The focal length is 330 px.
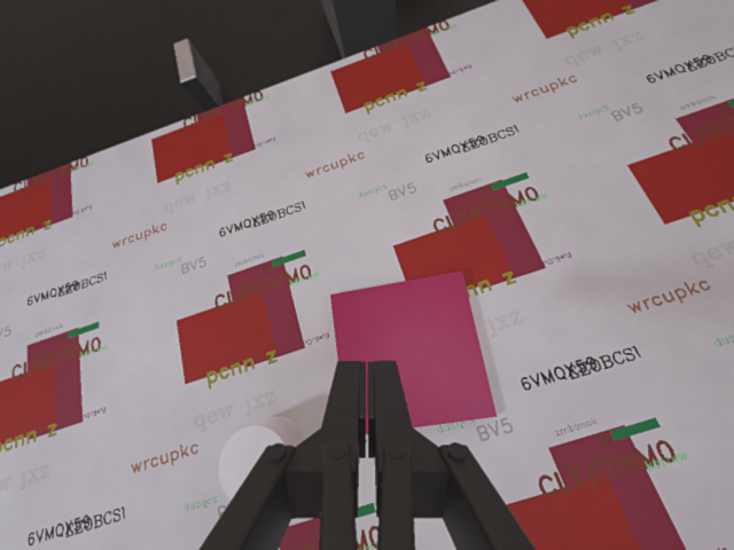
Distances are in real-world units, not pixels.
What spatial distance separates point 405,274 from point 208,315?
151 mm

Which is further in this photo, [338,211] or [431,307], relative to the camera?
[338,211]

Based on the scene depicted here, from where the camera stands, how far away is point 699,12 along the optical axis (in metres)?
0.252

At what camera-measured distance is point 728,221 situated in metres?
0.211

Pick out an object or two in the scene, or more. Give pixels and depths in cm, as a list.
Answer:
- tile (420, 345): 21.3 cm
- cylinder (251, 447): 18.6 cm

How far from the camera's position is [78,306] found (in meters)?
0.264

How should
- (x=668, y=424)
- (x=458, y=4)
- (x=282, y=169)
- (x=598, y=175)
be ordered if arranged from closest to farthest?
(x=668, y=424) < (x=598, y=175) < (x=282, y=169) < (x=458, y=4)

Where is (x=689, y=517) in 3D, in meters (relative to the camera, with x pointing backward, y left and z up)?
(-0.177, -0.174, -0.131)

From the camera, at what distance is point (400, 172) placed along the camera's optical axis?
9.99 inches

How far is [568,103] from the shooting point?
0.248 metres

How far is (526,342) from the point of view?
0.210 metres

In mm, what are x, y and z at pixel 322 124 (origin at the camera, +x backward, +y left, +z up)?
(-275, 37, 127)

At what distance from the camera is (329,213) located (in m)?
0.253

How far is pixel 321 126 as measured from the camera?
0.902ft

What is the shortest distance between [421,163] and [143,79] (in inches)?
71.50

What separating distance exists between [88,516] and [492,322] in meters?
0.302

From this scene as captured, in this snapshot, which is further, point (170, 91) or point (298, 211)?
point (170, 91)

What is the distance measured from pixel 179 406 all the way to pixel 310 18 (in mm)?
1723
